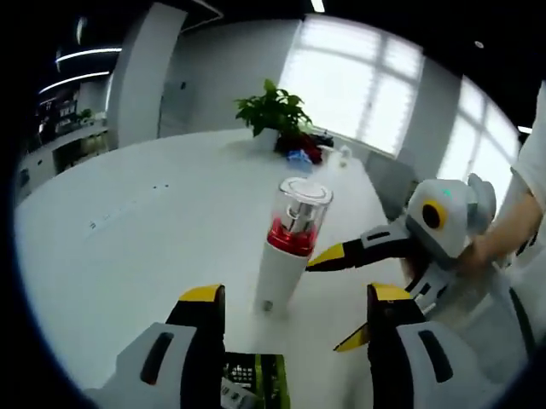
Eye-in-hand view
How far back from the lens is the pump bottle at (290, 247)?
Answer: around 13.2 cm
What's the distance from my viewpoint to the worktop at (153, 247)?
Answer: around 22.3 cm
Distance of the potted plant at (275, 111) from the lens?
Answer: around 78.7 cm
What distance is point (294, 324) from the camera at?
Answer: around 19.4 cm
Please report the distance between the lens and point (428, 157).
Answer: around 168.7 cm
Work out how far point (245, 313) is from the camera's viewpoint.
Answer: around 19.1 cm
